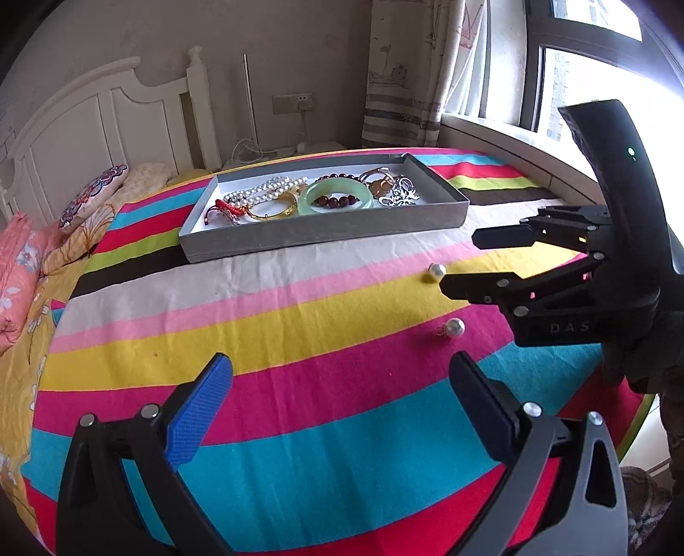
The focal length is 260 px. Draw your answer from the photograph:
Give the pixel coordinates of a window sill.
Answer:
(513, 137)

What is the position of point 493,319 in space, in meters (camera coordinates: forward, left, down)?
(0.176, -0.117, 0.029)

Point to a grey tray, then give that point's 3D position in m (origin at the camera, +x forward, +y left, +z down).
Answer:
(325,233), at (0.240, 0.014, -0.044)

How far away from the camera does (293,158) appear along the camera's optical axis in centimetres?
45.3

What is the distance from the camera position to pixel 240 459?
11.2 cm

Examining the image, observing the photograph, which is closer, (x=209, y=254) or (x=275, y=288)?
(x=275, y=288)

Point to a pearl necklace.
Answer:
[265, 190]

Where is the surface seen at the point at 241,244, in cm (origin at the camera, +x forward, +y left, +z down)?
(23.0, 9.2, -3.4)

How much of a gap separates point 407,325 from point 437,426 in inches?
2.88

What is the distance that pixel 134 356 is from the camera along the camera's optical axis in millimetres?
155

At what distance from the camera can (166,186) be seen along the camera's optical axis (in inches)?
32.94

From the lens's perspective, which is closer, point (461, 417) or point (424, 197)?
point (461, 417)

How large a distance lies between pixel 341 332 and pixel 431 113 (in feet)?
2.359

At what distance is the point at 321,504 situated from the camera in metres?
0.096

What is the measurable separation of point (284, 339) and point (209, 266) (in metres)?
0.118

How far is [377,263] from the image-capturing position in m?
0.226

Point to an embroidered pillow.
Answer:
[92, 195]

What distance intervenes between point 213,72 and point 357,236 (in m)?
1.106

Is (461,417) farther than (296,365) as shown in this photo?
No

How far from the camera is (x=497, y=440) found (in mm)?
60

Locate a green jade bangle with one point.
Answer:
[307,204]

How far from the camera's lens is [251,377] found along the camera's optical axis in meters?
0.150
